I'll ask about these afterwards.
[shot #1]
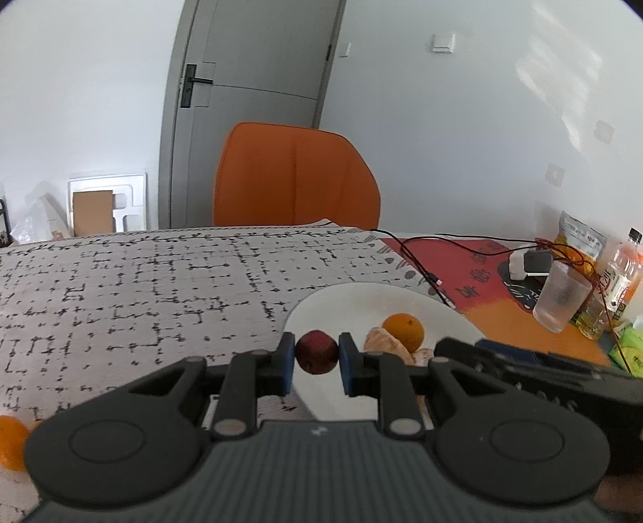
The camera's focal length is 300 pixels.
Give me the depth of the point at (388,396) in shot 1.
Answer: 73mm
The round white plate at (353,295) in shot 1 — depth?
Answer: 300mm
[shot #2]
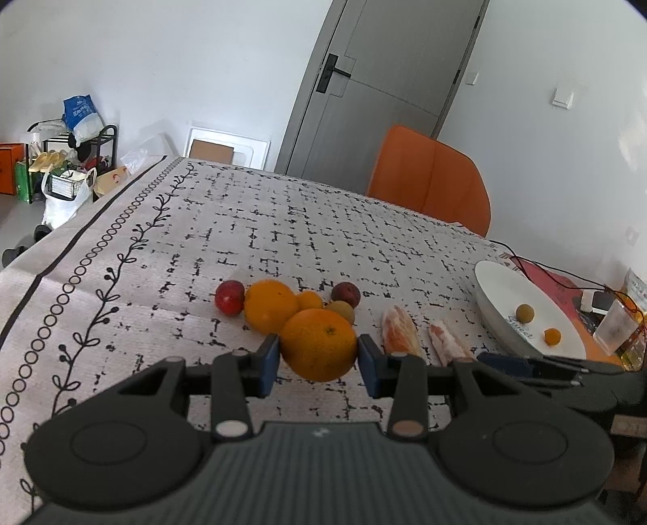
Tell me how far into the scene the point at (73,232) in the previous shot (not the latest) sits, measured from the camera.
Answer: 1192mm
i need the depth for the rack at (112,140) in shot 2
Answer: 1337mm
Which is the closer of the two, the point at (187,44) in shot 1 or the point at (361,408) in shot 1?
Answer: the point at (361,408) in shot 1
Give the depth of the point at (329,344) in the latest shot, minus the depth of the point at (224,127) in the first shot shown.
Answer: -1289mm
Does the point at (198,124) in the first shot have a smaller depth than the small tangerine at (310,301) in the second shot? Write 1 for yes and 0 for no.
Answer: 0
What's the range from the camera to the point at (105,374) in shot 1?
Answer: 179mm
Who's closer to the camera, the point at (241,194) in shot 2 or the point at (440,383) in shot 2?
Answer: the point at (440,383) in shot 2
